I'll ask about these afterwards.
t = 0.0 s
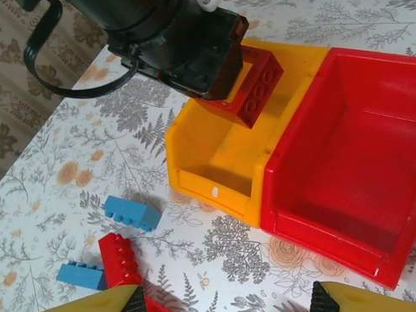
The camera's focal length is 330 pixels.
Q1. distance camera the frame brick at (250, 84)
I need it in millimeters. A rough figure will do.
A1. Approximately 276 mm

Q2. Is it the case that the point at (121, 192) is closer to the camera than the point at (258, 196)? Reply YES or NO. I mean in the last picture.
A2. NO

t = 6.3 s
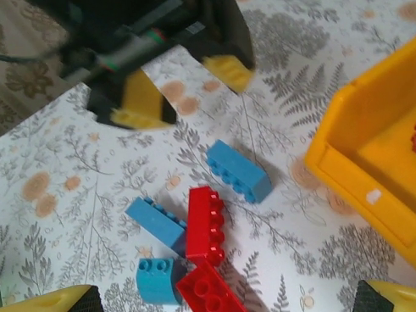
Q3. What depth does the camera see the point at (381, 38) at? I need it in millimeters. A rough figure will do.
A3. Approximately 364 mm

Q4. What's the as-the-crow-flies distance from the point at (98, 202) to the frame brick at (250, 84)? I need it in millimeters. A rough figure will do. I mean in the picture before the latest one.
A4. Approximately 283 mm

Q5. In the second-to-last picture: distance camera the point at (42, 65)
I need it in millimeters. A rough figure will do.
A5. Approximately 652 mm

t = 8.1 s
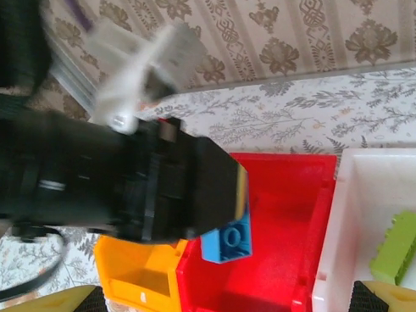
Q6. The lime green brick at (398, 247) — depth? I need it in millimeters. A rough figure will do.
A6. Approximately 265 mm

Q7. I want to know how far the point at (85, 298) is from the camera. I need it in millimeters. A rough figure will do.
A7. Approximately 81 mm

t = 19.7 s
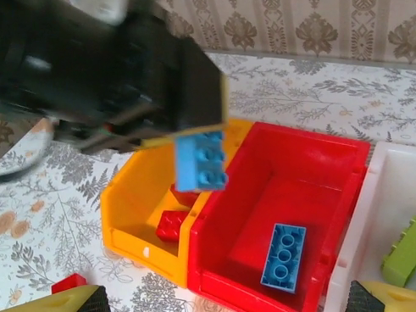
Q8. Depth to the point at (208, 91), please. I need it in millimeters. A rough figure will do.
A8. Approximately 197 mm

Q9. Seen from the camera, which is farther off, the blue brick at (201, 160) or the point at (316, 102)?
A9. The point at (316, 102)

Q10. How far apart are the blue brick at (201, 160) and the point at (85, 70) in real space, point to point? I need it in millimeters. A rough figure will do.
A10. Approximately 94 mm

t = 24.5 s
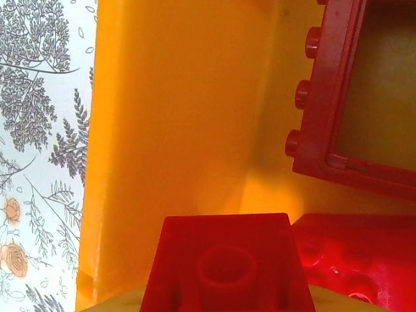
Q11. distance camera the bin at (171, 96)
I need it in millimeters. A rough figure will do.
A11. Approximately 89 mm

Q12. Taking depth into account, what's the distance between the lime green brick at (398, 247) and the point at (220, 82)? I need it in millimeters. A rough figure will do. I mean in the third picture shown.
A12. Approximately 461 mm

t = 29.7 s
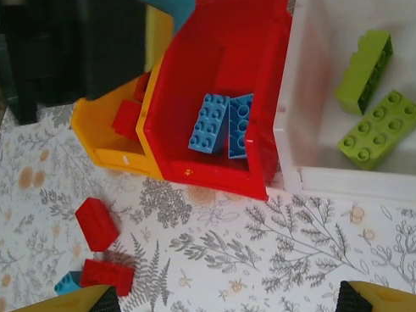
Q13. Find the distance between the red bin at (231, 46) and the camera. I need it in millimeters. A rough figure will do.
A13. Approximately 382 mm

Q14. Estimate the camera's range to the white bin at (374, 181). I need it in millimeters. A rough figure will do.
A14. Approximately 231 mm

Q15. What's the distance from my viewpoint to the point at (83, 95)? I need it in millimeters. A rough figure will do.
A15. Approximately 176 mm

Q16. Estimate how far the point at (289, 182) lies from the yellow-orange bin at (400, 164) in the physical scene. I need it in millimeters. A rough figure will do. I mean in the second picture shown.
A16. Approximately 95 mm

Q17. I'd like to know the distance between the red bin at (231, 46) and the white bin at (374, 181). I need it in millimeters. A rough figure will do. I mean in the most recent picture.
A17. Approximately 228 mm

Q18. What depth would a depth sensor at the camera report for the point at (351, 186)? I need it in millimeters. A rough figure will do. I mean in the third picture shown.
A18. Approximately 281 mm

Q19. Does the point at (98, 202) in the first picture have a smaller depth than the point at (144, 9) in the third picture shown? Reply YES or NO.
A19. YES

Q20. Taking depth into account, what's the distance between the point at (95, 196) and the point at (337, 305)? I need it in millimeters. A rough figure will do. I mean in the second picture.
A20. Approximately 269 mm

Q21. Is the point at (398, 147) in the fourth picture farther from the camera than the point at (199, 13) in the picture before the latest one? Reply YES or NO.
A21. YES

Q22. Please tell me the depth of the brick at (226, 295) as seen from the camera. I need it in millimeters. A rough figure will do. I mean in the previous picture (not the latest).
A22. Approximately 63 mm

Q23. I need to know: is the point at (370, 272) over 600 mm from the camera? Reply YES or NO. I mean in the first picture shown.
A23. NO

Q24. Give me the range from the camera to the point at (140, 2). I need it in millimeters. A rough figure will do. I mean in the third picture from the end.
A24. Approximately 171 mm

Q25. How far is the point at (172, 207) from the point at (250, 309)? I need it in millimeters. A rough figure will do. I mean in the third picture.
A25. Approximately 208 mm

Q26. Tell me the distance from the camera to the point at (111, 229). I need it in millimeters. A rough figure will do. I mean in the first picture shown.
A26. Approximately 418 mm

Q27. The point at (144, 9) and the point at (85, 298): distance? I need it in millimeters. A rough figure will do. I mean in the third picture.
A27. Approximately 586 mm

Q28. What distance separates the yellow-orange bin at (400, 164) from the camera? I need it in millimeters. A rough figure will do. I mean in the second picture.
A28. Approximately 272 mm

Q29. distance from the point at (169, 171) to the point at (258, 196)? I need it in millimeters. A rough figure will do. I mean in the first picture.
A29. Approximately 116 mm

